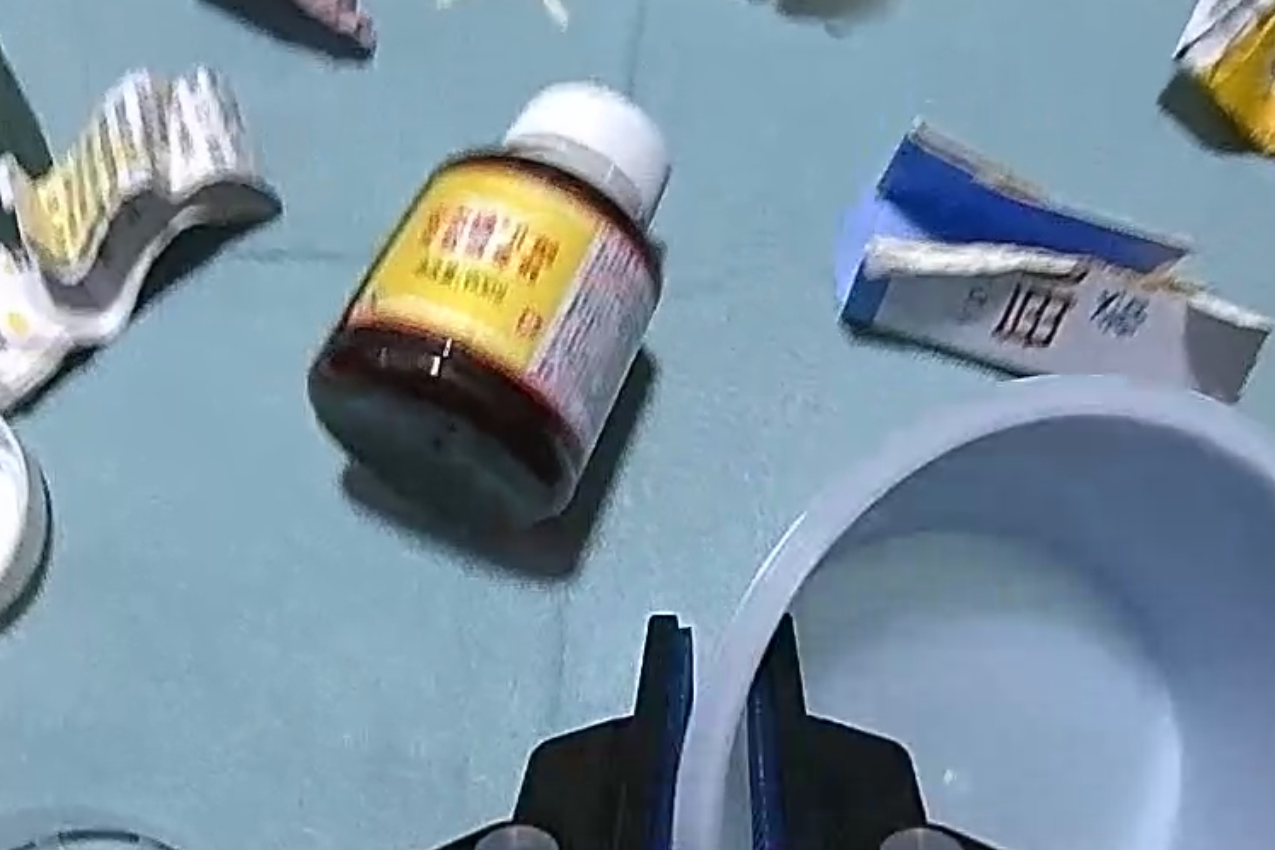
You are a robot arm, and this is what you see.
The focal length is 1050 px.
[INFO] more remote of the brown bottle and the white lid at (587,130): the white lid
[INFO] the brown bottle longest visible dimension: 3.0 in
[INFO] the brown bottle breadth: 1.6 in
